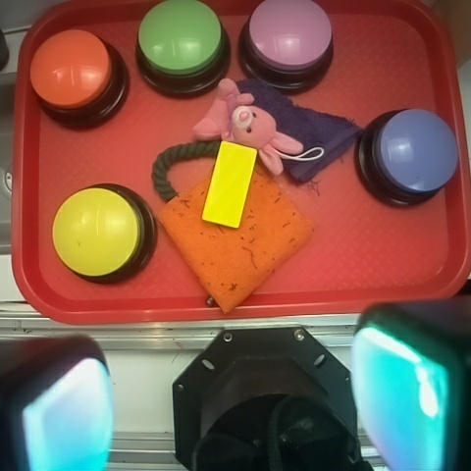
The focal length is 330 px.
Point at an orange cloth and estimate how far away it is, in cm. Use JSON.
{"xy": [251, 245], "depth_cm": 26.3}
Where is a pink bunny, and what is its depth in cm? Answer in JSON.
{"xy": [242, 122], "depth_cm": 24.9}
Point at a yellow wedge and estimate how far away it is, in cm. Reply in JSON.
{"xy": [231, 184], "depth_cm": 25.7}
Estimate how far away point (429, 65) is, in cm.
30.3
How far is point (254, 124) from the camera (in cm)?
25.4
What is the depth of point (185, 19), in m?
0.266
